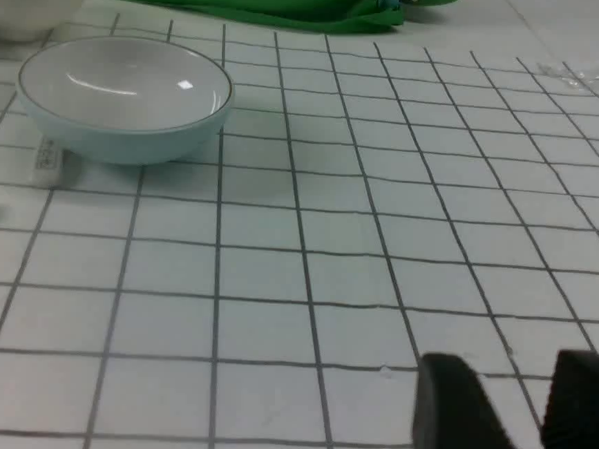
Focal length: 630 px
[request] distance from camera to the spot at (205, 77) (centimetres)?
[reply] Approx. 43.2 centimetres.
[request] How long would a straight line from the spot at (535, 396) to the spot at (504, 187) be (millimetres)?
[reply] Approx. 176 millimetres.
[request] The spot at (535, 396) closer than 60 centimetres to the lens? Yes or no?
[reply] Yes.
